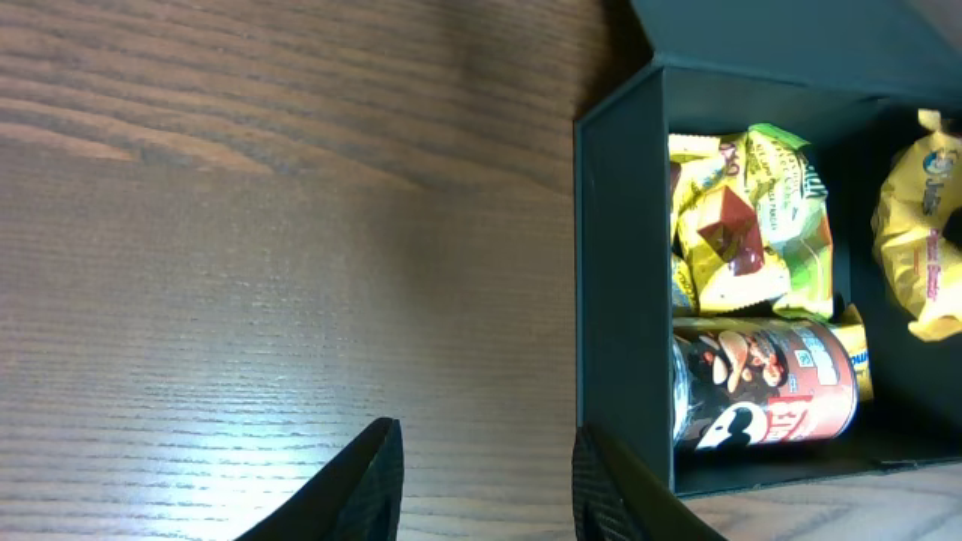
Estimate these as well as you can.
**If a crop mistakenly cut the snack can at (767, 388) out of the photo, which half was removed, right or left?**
Right

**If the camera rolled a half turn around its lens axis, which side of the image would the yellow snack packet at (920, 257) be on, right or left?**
Left

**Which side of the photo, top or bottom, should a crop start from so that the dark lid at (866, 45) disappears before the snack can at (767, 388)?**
Top

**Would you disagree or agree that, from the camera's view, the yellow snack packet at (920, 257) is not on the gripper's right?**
Disagree

